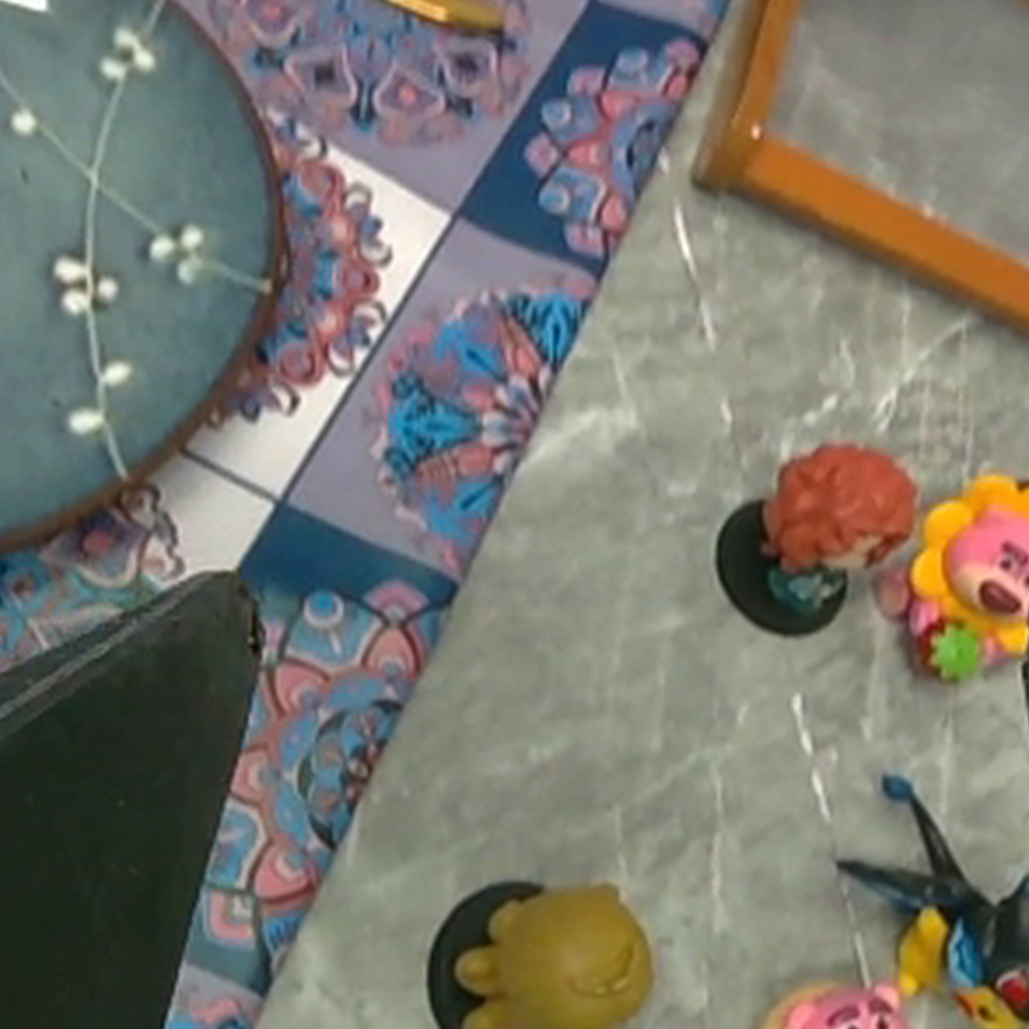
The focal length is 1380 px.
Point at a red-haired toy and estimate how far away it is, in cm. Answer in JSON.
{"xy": [792, 547], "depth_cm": 40.3}
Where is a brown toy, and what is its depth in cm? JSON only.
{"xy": [537, 967], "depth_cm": 31.3}
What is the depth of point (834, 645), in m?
0.44
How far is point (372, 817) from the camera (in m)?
0.36
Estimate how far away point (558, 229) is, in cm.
45.3
